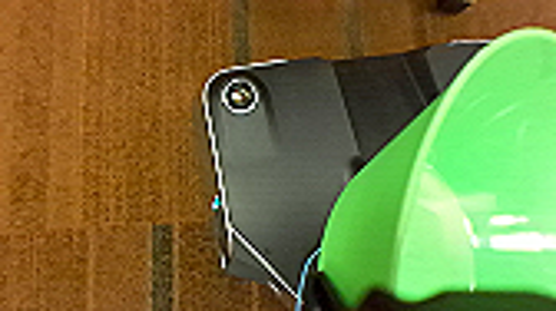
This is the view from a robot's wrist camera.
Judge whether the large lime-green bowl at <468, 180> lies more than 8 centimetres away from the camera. yep
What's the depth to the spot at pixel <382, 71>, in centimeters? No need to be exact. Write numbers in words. fifty-six centimetres
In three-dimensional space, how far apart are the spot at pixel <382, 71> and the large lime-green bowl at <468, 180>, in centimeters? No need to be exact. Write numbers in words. forty-four centimetres
